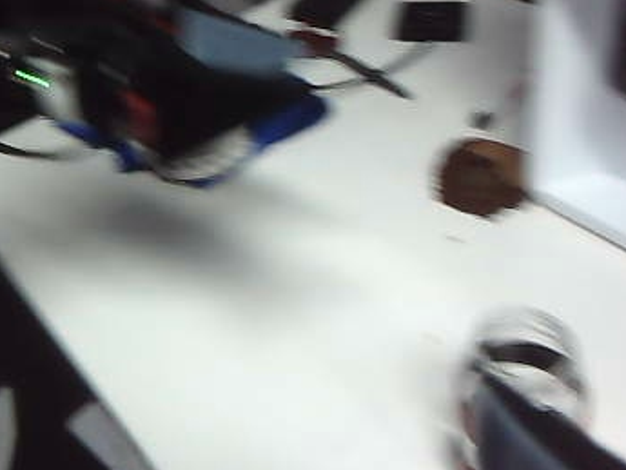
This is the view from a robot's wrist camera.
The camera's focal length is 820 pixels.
I want to know how far the bottle at column 541, row 385 is from the camera. Answer in cm.
44.3
I want to know how far the spot at pixel column 220, row 138 is from the camera. Answer in cm.
38.2
I want to know how far the spot at pixel column 129, row 122 is from the camera. Answer in cm.
36.8
I want to know how far the spot at pixel column 478, row 68 is from the camera. Answer in cm.
81.9
